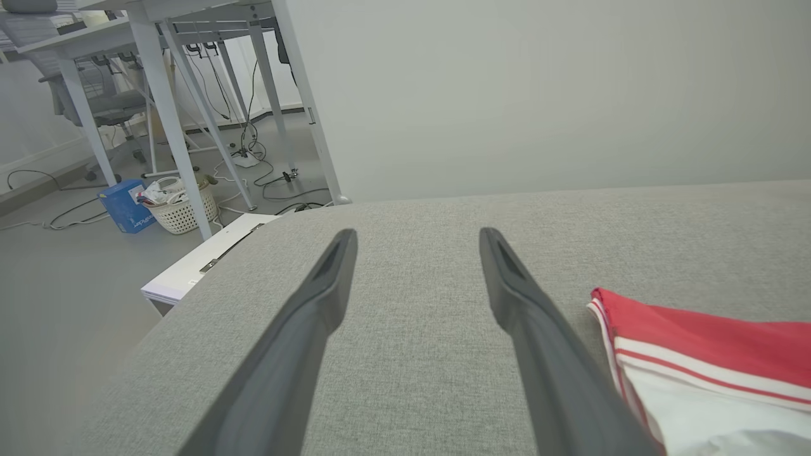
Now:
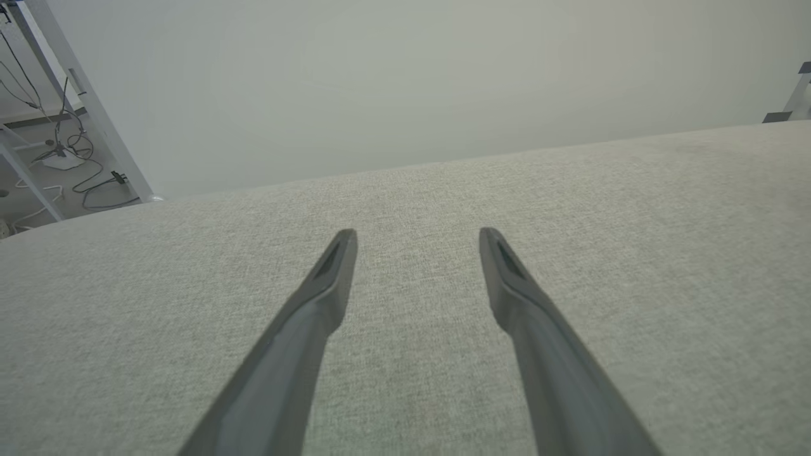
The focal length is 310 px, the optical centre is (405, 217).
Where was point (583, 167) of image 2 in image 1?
[700, 205]
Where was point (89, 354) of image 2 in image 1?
[397, 277]
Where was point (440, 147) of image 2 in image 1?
[568, 175]
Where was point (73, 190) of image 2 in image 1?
[254, 183]
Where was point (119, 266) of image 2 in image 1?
[387, 238]
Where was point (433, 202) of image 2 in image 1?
[578, 221]
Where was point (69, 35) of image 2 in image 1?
[314, 87]
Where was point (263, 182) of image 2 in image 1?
[419, 192]
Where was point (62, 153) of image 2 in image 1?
[245, 154]
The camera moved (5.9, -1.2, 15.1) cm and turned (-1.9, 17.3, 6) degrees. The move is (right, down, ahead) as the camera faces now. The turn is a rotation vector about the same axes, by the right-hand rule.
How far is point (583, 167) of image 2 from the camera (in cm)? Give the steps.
Match in image 1: (700, 205)
Lens distortion: too large to triangulate
Depth by eye ≈ 26.2 cm
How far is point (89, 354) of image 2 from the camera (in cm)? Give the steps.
Match in image 1: (397, 277)
Lens distortion: too large to triangulate
Depth by eye ≈ 13.9 cm
